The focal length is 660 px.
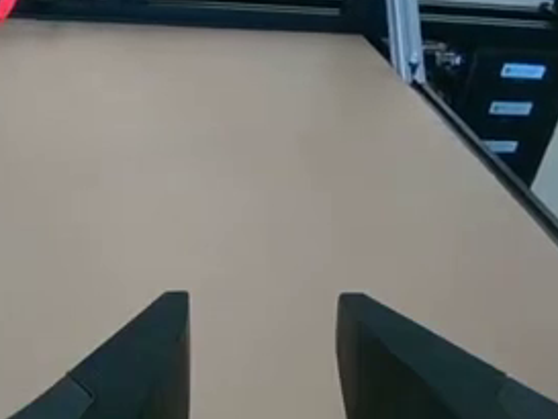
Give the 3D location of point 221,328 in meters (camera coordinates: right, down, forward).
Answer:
(-0.026, 0.051, 0.287)

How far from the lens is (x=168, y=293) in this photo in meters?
0.10

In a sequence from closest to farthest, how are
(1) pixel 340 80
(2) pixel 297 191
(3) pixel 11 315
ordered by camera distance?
(3) pixel 11 315 → (2) pixel 297 191 → (1) pixel 340 80

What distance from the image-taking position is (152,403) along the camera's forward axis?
0.226 ft

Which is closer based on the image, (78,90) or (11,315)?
(11,315)

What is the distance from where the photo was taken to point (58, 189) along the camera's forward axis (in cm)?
35.4

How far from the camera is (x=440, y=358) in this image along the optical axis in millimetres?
82

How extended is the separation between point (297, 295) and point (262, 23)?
0.39 m

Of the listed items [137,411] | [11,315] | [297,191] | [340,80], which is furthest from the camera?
[340,80]

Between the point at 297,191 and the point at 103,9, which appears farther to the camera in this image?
the point at 103,9

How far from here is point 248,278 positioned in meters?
0.32

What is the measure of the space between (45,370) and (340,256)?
0.16 m

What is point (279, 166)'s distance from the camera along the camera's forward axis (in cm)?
41.4

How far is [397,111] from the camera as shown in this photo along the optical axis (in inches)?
20.23

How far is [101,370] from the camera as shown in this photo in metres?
0.07

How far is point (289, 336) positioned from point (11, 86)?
0.29 metres

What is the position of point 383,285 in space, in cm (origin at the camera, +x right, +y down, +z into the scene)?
(4.9, 3.7, 33.0)

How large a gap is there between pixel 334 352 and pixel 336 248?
7.6 cm

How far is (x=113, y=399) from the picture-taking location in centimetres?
6.7

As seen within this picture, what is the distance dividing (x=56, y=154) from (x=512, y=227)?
269mm

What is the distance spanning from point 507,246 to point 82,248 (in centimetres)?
22.7

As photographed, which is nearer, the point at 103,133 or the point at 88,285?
the point at 88,285

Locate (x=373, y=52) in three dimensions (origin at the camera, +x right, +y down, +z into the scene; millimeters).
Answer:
(85, -146, 627)
